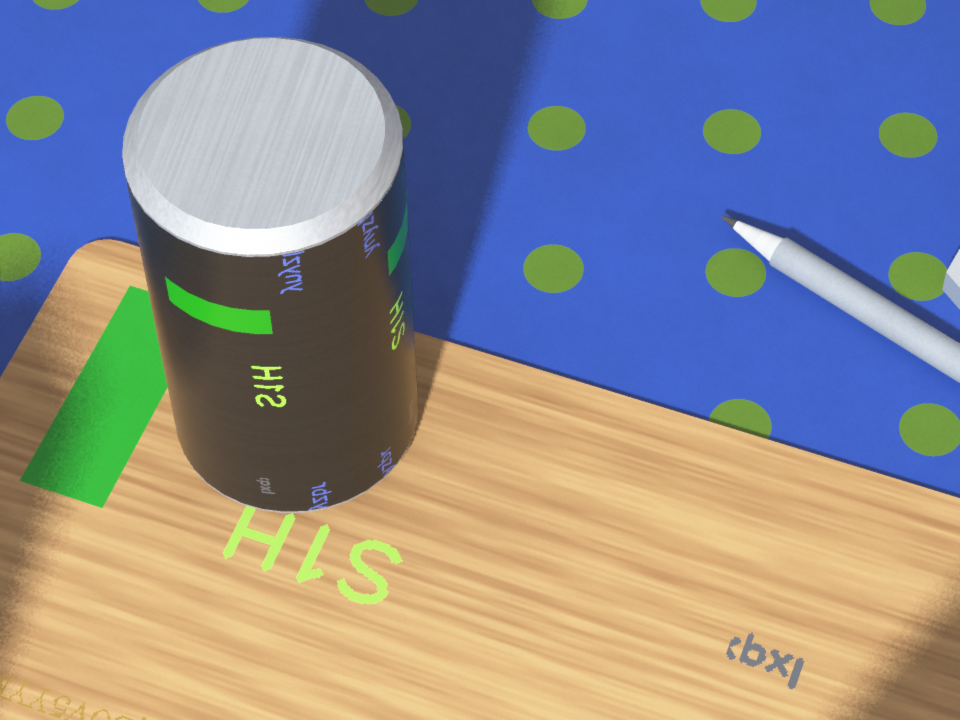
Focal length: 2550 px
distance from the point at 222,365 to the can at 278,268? 1.8 inches
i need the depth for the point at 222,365 24.5 inches
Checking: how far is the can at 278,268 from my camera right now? 23.1 inches
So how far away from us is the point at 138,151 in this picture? 23.4 inches
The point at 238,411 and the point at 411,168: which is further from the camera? the point at 411,168
